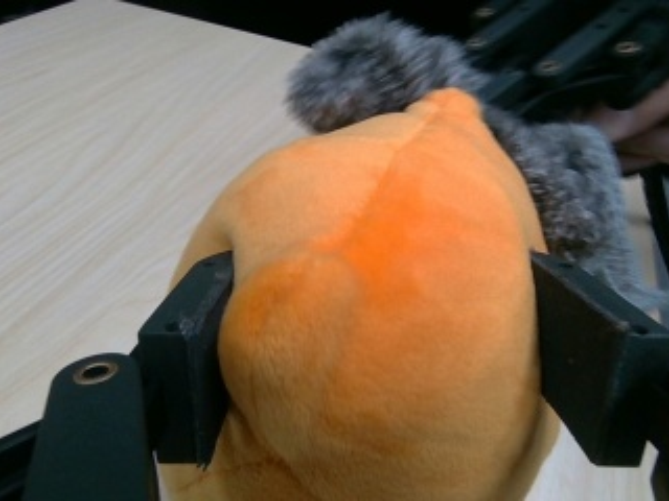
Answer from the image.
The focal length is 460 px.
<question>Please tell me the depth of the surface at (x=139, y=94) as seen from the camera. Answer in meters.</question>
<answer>Estimated at 0.369 m.</answer>
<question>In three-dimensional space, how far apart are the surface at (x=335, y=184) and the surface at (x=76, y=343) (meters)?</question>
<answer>Straight line: 0.180 m.</answer>
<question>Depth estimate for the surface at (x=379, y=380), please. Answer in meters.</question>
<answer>It's roughly 0.072 m from the lens.</answer>
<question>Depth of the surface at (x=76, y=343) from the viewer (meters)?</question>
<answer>Close to 0.207 m.</answer>
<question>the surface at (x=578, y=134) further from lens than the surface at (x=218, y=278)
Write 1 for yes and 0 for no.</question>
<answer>1</answer>
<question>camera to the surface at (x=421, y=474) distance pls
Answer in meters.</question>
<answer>The camera is 0.074 m from the surface at (x=421, y=474).</answer>
